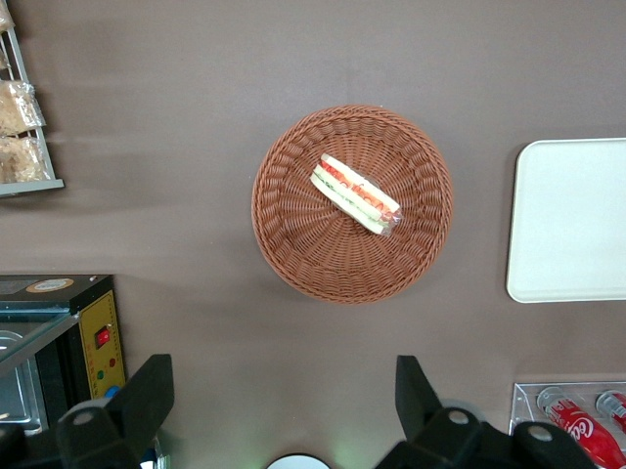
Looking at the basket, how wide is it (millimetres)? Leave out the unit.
288

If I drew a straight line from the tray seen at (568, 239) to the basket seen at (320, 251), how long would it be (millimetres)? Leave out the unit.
406

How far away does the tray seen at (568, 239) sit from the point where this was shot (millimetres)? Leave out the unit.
616

